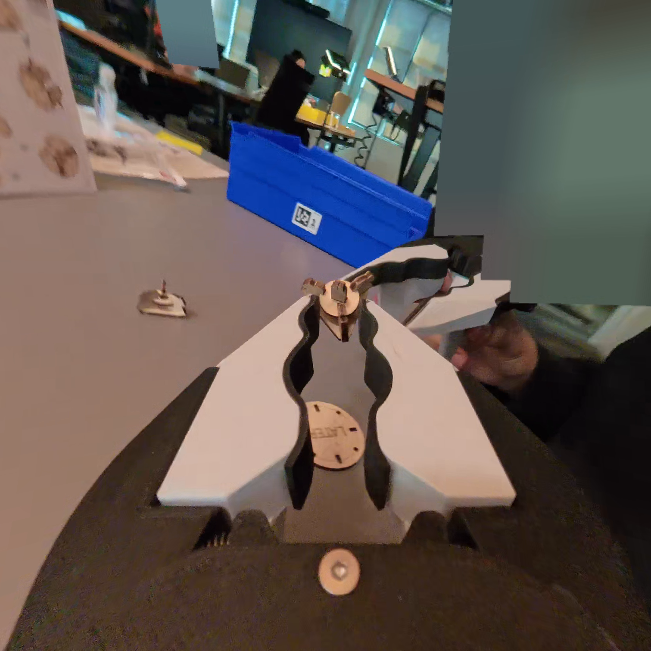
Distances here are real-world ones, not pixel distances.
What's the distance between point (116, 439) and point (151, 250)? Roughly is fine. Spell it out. Twenty-one centimetres.
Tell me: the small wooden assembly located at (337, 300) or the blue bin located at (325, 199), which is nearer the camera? The small wooden assembly.
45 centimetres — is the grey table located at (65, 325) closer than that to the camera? Yep.
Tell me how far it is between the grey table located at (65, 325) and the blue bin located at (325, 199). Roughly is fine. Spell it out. Thirty-four centimetres.
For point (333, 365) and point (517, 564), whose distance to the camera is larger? Point (333, 365).
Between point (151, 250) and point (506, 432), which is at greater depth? Point (151, 250).
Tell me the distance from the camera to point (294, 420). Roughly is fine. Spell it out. Eight centimetres.
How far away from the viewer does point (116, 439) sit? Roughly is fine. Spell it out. Eighteen centimetres.
